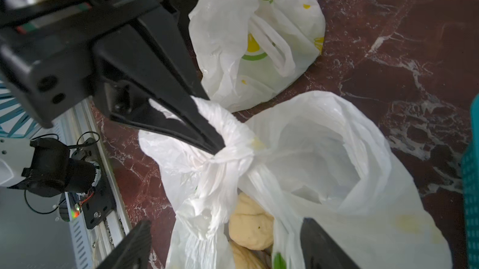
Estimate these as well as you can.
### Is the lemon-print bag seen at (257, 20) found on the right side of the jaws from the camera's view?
Yes

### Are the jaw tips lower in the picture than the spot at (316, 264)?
No

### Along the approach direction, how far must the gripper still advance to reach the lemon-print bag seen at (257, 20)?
25.1 cm

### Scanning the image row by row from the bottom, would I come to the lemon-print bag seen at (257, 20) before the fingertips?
No

